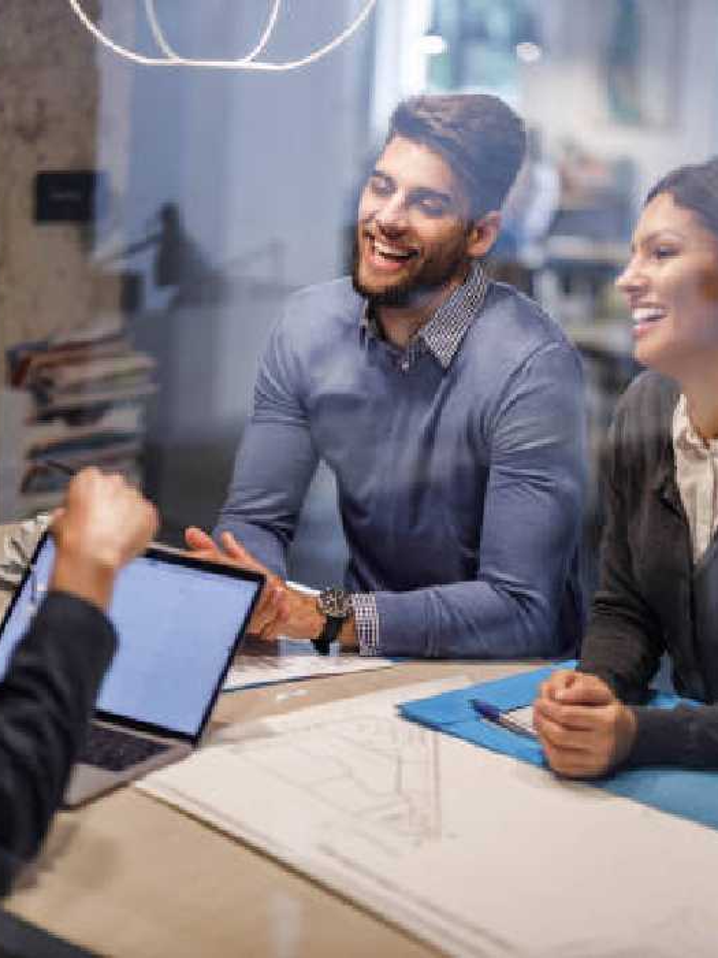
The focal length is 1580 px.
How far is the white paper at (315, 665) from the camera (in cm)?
171.2
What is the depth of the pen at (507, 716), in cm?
152.5
